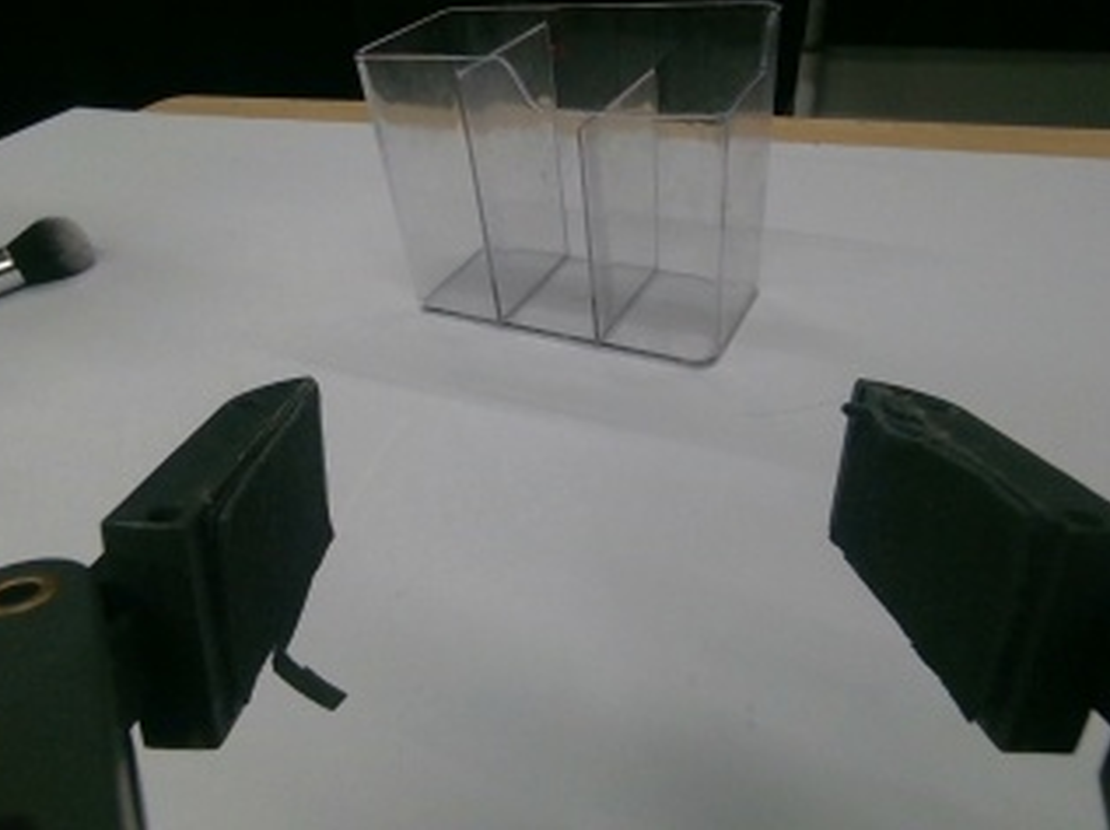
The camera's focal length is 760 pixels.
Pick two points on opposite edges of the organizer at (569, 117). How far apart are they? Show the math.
Physical size ~ 13.1 cm
Opposite edges: (390, 183), (765, 183)
Size in pixels = 765 - 390 = 375 px
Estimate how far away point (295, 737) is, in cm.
17.5
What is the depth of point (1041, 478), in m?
0.072
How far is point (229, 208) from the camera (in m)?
0.430
